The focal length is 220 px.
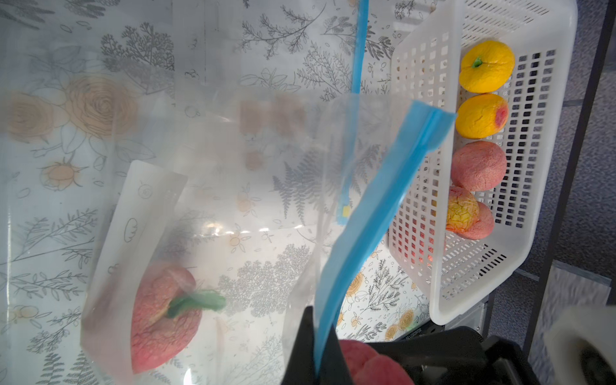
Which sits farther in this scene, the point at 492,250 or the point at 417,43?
the point at 492,250

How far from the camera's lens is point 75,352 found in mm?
188

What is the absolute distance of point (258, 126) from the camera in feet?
0.717

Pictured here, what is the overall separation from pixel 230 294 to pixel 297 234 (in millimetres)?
94

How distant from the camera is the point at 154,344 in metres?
0.179

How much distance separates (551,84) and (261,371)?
529 mm

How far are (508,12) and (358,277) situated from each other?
35.8cm

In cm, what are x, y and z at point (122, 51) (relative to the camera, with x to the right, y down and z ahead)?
(-13.6, -9.7, 16.3)

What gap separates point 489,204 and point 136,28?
0.517m

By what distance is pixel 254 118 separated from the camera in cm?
21.5

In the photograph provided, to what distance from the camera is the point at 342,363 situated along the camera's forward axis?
6.5 centimetres

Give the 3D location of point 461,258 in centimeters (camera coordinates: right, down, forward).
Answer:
(24.5, 9.8, 34.6)

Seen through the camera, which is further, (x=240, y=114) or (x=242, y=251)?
(x=242, y=251)

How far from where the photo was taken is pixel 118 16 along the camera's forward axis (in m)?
0.158

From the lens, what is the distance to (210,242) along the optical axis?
22.0 cm

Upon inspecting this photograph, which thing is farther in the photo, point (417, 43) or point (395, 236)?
point (395, 236)

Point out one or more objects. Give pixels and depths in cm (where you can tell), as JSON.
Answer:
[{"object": "white basket", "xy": [445, 192], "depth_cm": 21.0}, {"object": "green leaf", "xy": [196, 300]}, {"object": "blue zipper", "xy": [378, 199]}, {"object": "clear zip-top bag", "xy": [233, 186]}]

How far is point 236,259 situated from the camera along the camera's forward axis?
236 millimetres
